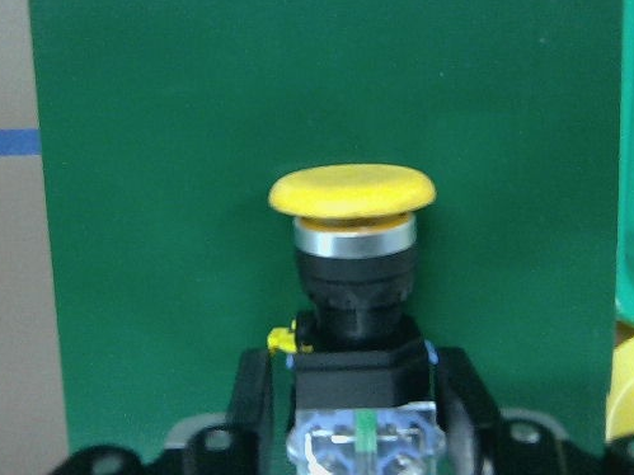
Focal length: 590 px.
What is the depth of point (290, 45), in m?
0.151
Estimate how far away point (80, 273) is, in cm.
15.7
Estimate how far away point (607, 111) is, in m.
0.152
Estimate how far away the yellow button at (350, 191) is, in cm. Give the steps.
Real size ≈ 3.9 cm
Endpoints: (271, 191), (435, 191)
Size in pixels = 435 − 271 = 164 px
Distance from the camera = focal length × real size ÷ size in pixels = 590 × 3.9 ÷ 164 = 14.0 cm
